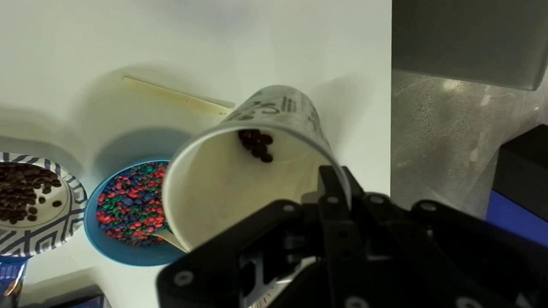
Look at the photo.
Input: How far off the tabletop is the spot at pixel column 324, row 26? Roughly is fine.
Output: 0 cm.
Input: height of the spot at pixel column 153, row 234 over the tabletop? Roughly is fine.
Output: 5 cm.
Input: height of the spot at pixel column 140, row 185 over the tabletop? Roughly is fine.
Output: 4 cm.
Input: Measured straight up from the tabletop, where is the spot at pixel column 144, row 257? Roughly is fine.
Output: 5 cm.
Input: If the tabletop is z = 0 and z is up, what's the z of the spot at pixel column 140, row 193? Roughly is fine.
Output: 4 cm.
